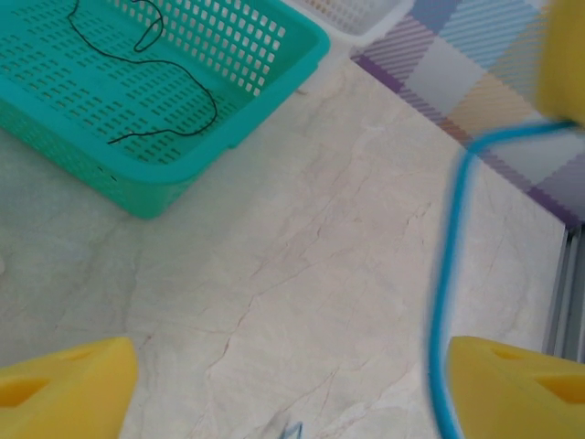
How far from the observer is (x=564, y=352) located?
0.361 m

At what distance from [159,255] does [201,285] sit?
1.60 inches

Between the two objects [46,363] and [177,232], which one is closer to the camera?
[46,363]

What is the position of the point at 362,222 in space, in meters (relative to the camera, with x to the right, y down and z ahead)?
(0.077, 0.002, 0.371)

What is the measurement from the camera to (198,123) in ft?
1.198

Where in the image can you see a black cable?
(175, 62)

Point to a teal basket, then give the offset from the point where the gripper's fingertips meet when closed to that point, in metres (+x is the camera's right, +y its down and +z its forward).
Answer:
(156, 196), offset (-0.091, -0.052, 0.155)

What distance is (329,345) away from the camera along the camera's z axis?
286 millimetres

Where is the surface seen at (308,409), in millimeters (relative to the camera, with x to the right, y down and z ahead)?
(15, 134, 254)

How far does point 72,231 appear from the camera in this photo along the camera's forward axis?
0.876 ft

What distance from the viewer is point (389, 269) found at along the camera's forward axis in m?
0.349

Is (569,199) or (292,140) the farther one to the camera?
(569,199)

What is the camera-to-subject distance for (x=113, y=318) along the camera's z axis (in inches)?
9.63

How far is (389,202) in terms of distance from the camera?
401mm

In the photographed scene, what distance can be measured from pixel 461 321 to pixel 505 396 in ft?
1.007

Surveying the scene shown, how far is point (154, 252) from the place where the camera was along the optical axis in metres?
0.279

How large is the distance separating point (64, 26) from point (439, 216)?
0.461 m

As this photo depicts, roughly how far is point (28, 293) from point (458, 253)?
1.289 feet

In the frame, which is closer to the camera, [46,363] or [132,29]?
[46,363]
